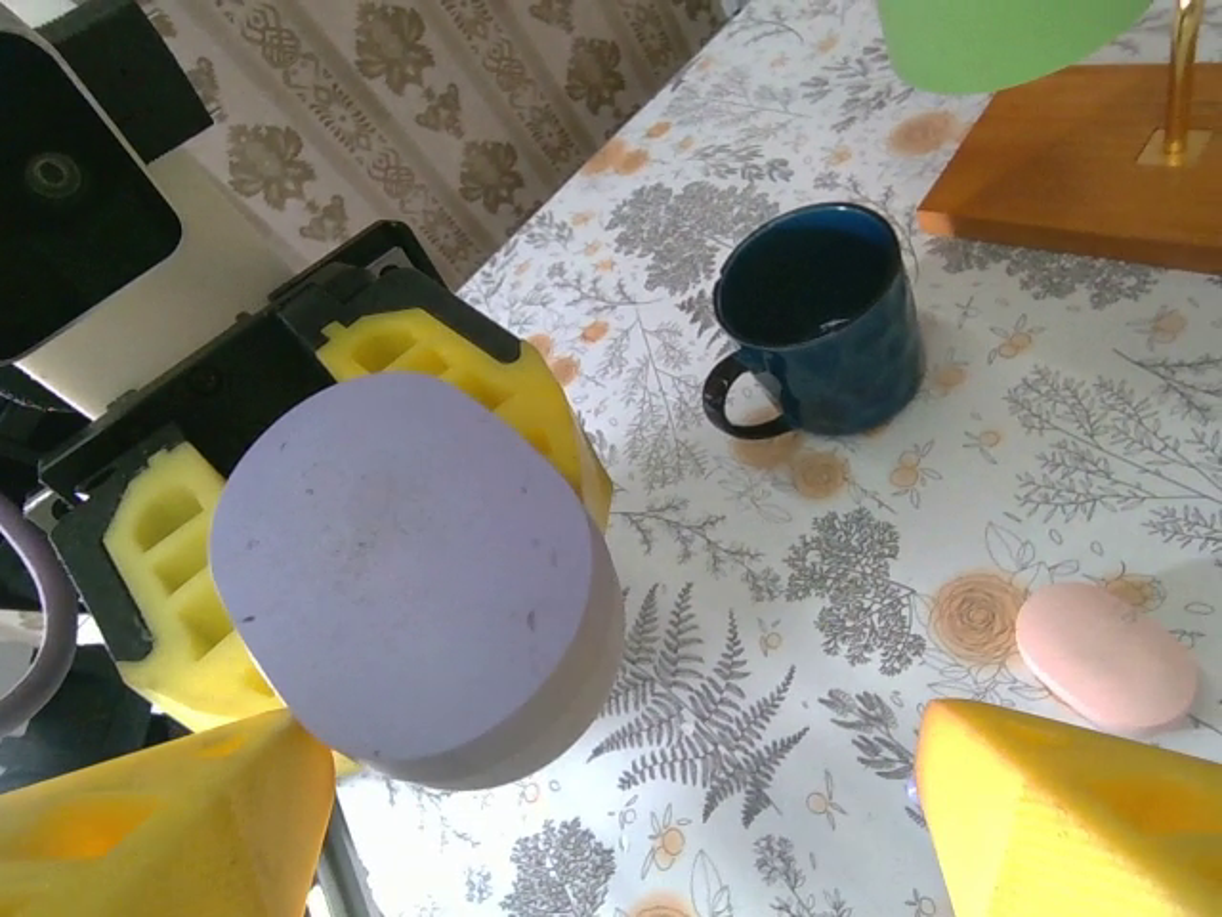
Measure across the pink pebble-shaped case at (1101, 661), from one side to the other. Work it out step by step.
Actual span ≈ 4.3 cm
Edge pixels: (1065, 704), (1144, 613)
Apparent span = √((1144 - 1065)² + (704 - 613)²) = 121 px
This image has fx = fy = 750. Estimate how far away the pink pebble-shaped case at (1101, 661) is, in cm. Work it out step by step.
Depth = focal length · actual span / apparent span = 750 · 4.3 / 121 = 26.7 cm
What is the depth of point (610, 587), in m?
0.091
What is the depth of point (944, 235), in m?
0.428
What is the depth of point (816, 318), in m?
0.414
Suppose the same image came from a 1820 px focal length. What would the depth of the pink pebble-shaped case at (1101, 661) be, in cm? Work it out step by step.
Depth = focal length · actual span / apparent span = 1820 · 4.3 / 121 = 64.7 cm
